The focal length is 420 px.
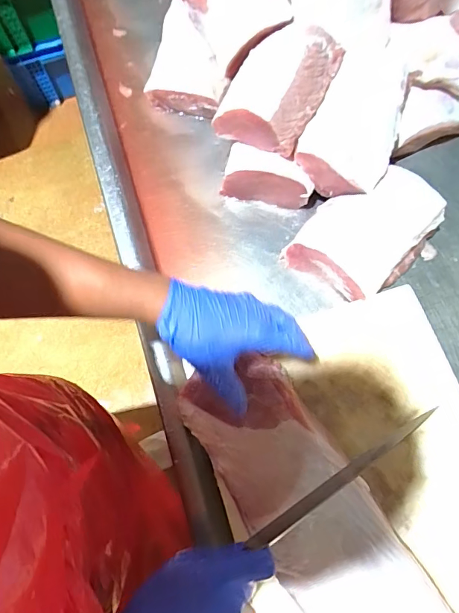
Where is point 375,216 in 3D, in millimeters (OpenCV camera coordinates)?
(188, -116, 537)

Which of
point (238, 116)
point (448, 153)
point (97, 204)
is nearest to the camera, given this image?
point (238, 116)

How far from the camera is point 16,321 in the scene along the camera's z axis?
4.521ft

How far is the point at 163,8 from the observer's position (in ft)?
2.18

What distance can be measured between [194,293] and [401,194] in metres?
0.33

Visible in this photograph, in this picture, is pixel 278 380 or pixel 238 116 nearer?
pixel 278 380

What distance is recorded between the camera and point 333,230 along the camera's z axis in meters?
0.55

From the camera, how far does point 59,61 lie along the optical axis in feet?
4.84

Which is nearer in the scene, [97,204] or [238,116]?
[238,116]

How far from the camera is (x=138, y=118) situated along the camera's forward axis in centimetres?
63.2

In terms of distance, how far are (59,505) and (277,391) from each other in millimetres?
232

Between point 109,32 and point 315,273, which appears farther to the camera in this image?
point 109,32

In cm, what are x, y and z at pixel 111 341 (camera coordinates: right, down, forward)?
(-40.0, 12.0, 140.7)

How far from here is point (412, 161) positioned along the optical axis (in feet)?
2.05

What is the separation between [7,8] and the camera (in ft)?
4.29

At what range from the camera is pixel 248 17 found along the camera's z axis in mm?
551

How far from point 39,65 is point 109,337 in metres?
1.01

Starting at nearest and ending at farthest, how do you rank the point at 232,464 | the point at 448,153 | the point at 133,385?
1. the point at 232,464
2. the point at 448,153
3. the point at 133,385

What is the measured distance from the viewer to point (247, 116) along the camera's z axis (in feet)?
1.62

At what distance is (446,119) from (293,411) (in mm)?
475

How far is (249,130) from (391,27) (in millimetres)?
260

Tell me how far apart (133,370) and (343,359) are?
1.00 meters

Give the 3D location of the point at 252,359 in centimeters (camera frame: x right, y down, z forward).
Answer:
(2.5, 5.8, 45.7)
